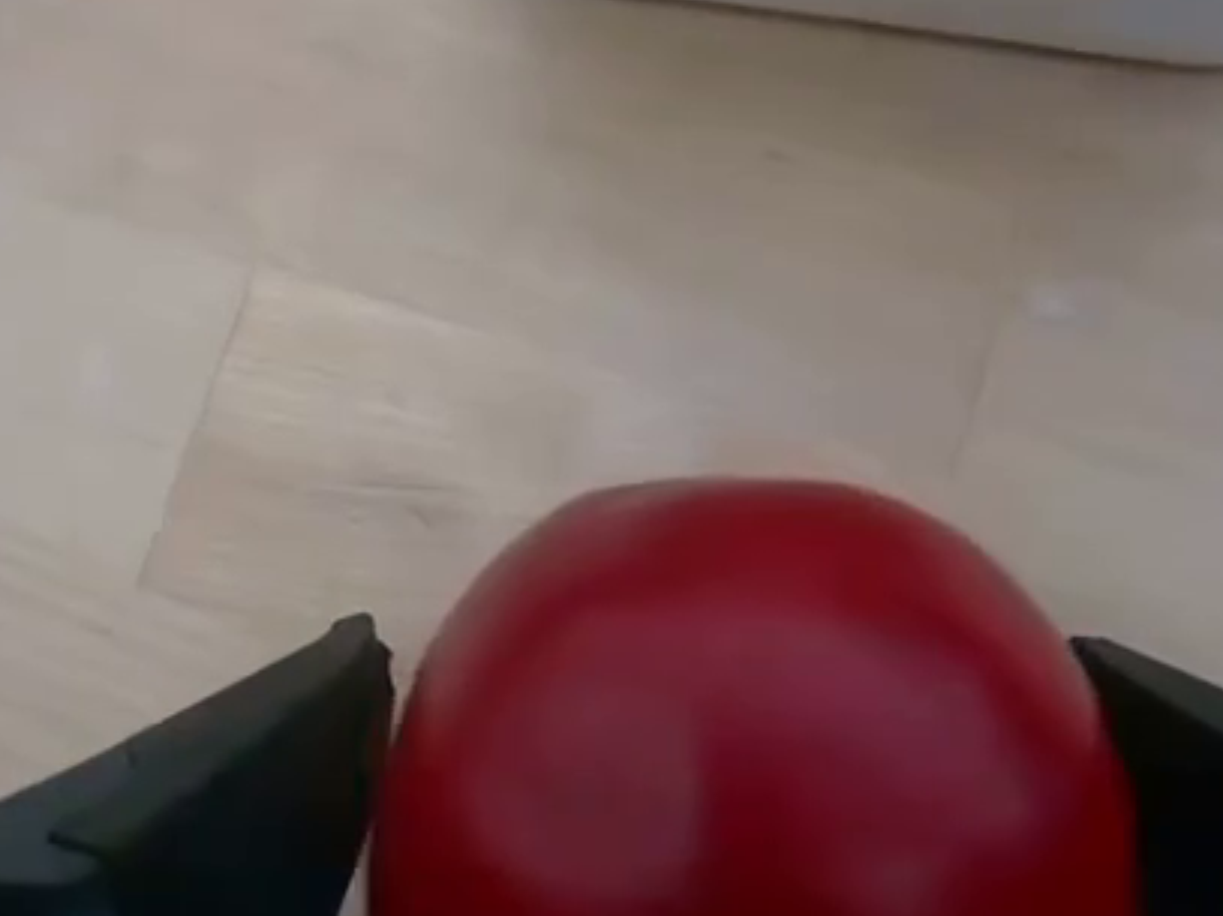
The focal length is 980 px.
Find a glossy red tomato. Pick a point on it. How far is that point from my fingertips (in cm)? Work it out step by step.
Where the fingertips would meet: at (744, 670), depth ~ 10.9 cm
Glossy red tomato: at (752, 815), depth ~ 7.2 cm
Ahead = object depth - fingertip depth = 7.2 - 10.9 = -3.7 cm
Right of the fingertips ~ -0.3 cm
Down from the fingertips ~ 0.4 cm
Total distance = sqrt(ahead**2 + right**2 + down**2) = sqrt((-3.7)**2 + (-0.3)**2 + 0.4**2) = 3.7 cm
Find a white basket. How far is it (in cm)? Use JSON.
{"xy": [1179, 10], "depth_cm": 11.3}
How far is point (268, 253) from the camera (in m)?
0.137
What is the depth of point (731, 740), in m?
0.073
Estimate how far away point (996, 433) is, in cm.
12.6
